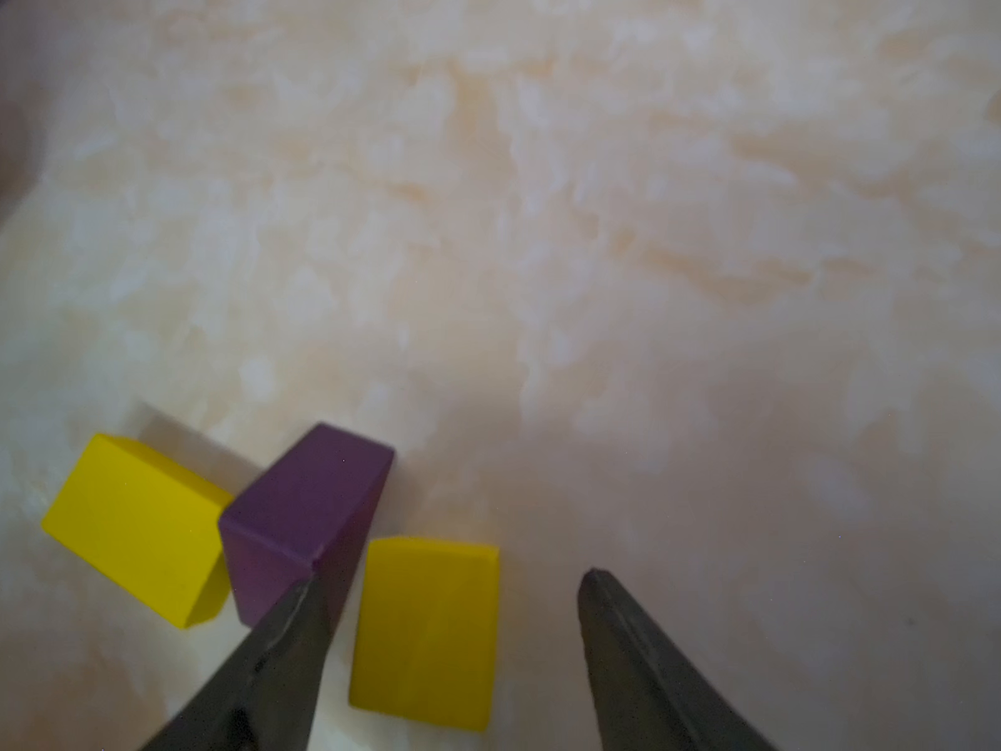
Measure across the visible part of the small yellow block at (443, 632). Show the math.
Actual span: about 3.0 cm
Endpoints: (358, 622), (496, 639)
Span in pixels = sqrt((496 - 358)^2 + (639 - 622)^2) = 139 px
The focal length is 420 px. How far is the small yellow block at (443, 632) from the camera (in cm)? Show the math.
Depth = focal length * actual span / span in pixels = 420 * 3.0 / 139 = 9.1 cm
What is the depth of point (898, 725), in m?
0.09
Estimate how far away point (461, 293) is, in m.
0.14
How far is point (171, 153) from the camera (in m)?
0.19
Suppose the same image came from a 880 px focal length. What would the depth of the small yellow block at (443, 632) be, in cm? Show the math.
Depth = focal length * actual span / span in pixels = 880 * 3.0 / 139 = 19.0 cm
